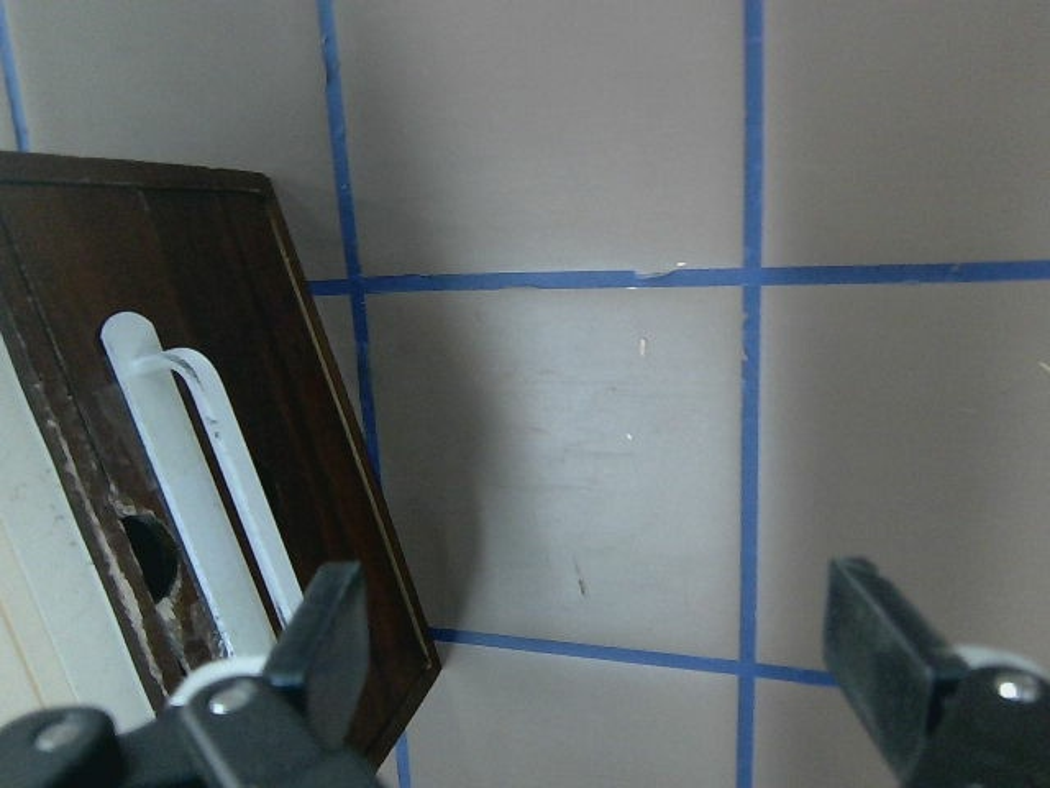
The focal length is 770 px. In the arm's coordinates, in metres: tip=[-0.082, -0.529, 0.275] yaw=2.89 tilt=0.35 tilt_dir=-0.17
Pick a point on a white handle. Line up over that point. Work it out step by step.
White handle: at (143, 368)
Going straight down, the gripper lands at: (751, 345)
Offset right in the image ≈ -0.232 m
Offset up in the image ≈ 0.011 m, ignoring height (the point only appears below the landing spot because of the viewpoint)
Image right, in the arm's axes = (cos(yaw), sin(yaw)) = (cos(2.89), sin(2.89)) = (-0.969, 0.249)
Image up, in the arm's axes = (-sin(yaw), cos(yaw)) = (-0.249, -0.969)
Move = offset right · image right + offset up · image up = -0.232 · (-0.969, 0.249) + 0.011 · (-0.249, -0.969) = (0.222, -0.068) m
New position = tip + move = (-0.082, -0.529) + (0.222, -0.068) = (0.140, -0.597) m
Length of the move = √(0.222² + (-0.068)²) = 0.232 m
Already lined up (within 0.02 m)? 0.232 ≥ 0.02, so no
